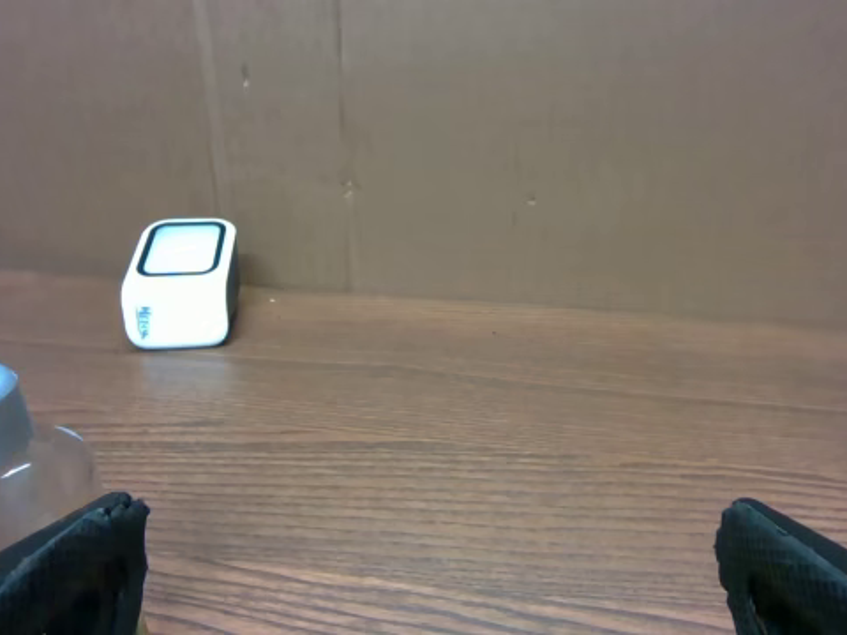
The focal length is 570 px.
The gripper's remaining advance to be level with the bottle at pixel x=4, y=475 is 6.9cm.
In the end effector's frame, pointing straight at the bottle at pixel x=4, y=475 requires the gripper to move down.
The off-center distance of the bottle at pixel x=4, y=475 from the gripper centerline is 13.9cm to the left.
